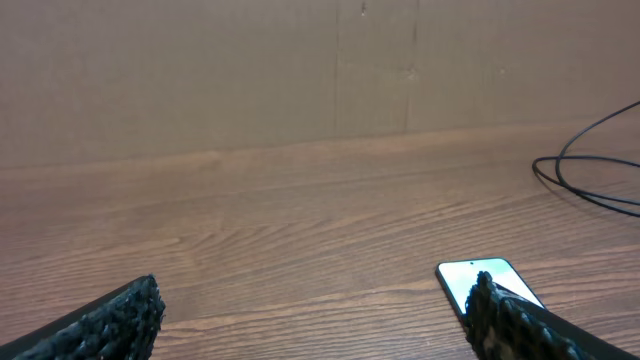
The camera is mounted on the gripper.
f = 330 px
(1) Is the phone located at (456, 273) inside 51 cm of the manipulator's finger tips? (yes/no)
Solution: Yes.
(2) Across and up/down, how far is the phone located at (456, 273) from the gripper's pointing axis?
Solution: Right: 13.4 cm / down: 14.9 cm.
